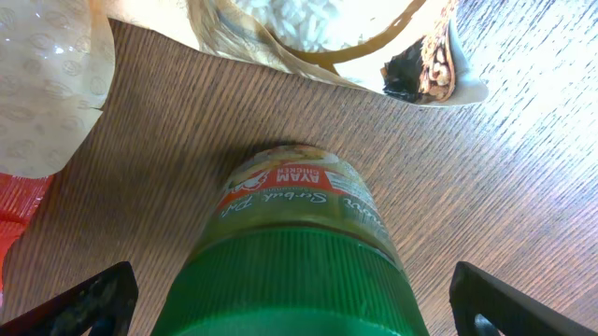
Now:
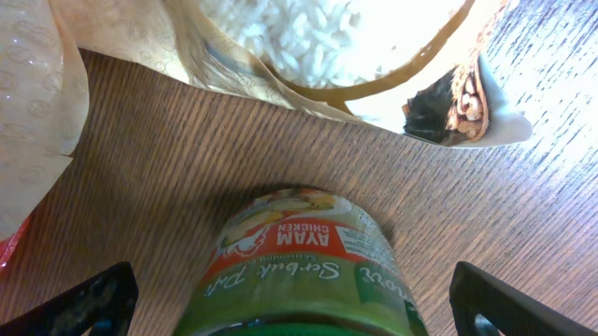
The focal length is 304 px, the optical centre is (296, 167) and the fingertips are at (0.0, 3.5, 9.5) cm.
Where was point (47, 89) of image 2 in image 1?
[78, 51]
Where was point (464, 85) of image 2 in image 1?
[435, 54]
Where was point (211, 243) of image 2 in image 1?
[217, 193]
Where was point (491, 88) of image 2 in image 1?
[458, 58]
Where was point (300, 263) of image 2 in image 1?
[296, 193]
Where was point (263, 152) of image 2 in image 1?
[262, 113]
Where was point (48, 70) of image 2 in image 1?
[79, 34]
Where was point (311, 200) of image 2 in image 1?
[304, 152]
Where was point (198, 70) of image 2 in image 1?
[209, 37]
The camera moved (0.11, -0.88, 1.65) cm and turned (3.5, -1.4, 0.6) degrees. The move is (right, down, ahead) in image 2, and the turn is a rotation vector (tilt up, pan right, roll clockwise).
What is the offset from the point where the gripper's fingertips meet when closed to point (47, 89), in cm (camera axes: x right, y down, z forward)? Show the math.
Same point in image 1: (78, 51)
Lens distortion: small
Without the rotation = (78, 51) rotated by (-3.5, 1.4, -0.6) degrees = (92, 76)
Parallax in x = 92 − 47 = 45 px
Pixels from centre = 92 − 296 = -204 px
Depth = (focal length × move right − pixels from centre × move ahead) / parallax = (304 × 0.11 − (-204) × 1.65) / 45 = (33.44 − (-336.6)) / 45 = 370.04 / 45 = 8.2 cm
Right of the camera = (x − centre x) × depth / focal length = (47 − 296) × 8.2 / 304 = -6.7 cm
Down from the camera = (y − centre y) × depth / focal length = (89 − 167) × 8.2 / 304 = -2.1 cm
From the fingertips = (right, down, depth) − fingertips = (-6.7, -2.1, 8.2) − (0.0, 3.5, 9.5) = (-6.7, -5.6, -1.3) cm
Between the fingers? no
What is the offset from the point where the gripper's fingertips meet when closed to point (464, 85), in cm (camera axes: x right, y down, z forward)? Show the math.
Same point in image 1: (435, 54)
Lens distortion: small
Without the rotation = (435, 54) rotated by (-3.5, 1.4, -0.6) degrees = (440, 72)
Parallax in x = 440 − 464 = -24 px
Pixels from centre = 440 − 296 = 144 px
Depth = (focal length × move right − pixels from centre × move ahead) / parallax = (304 × 0.11 − 144 × 1.65) / (-24) = (33.44 − 237.6) / (-24) = -204.16 / (-24) = 8.5 cm
Right of the camera = (x − centre x) × depth / focal length = (464 − 296) × 8.5 / 304 = 4.7 cm
Down from the camera = (y − centre y) × depth / focal length = (85 − 167) × 8.5 / 304 = -2.3 cm
From the fingertips = (right, down, depth) − fingertips = (4.7, -2.3, 8.5) − (0.0, 3.5, 9.5) = (4.7, -5.8, -1.0) cm
Between the fingers? no
